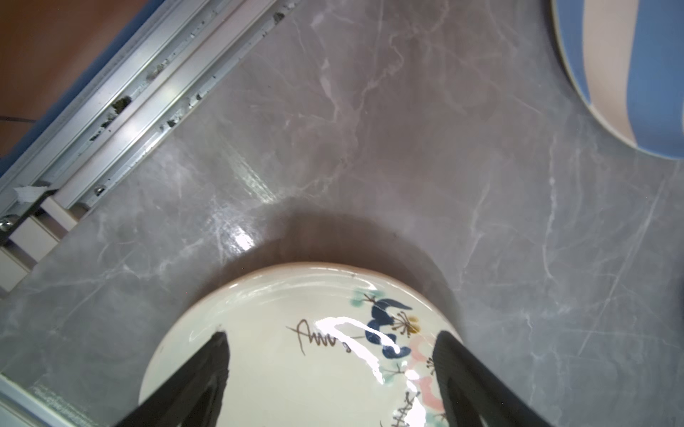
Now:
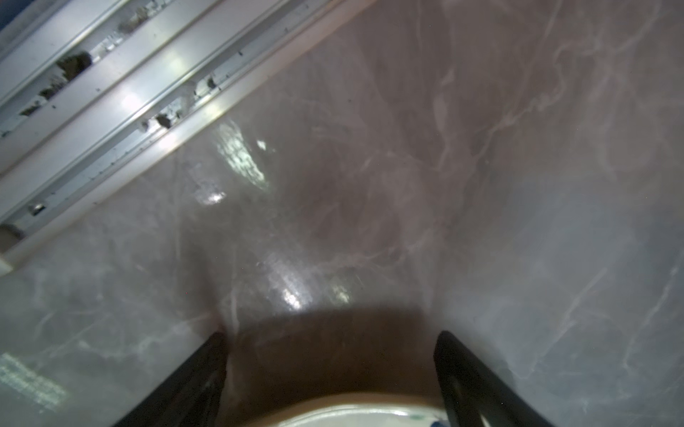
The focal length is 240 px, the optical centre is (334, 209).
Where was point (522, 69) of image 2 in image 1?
[371, 52]
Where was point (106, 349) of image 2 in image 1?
[139, 271]
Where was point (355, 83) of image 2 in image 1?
[270, 76]
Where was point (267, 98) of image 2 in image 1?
[222, 92]
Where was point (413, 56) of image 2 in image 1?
[301, 56]
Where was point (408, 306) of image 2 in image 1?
[339, 226]
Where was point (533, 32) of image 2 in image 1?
[370, 31]
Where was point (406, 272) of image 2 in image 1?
[331, 198]
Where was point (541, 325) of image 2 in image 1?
[453, 237]
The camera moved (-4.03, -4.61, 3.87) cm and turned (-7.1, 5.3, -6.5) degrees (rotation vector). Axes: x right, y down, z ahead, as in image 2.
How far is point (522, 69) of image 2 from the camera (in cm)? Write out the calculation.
Match in image 1: (371, 52)
Lens distortion: small, but non-square pixels can throw off triangulation
Depth: about 7.2 cm
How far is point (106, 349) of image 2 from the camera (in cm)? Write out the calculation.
Match in image 1: (139, 271)
Lens distortion: small, but non-square pixels can throw off triangulation
Depth: about 9.0 cm
